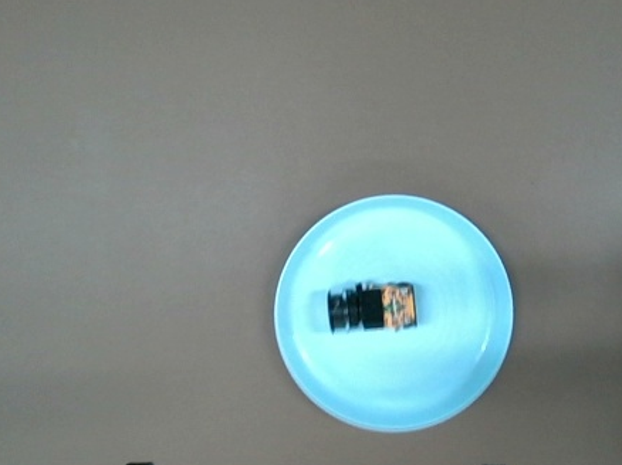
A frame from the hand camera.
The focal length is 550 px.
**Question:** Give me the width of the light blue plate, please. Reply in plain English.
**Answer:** That'd be about 18.5 cm.

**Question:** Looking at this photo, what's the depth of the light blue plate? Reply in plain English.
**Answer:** Its depth is about 44.6 cm.

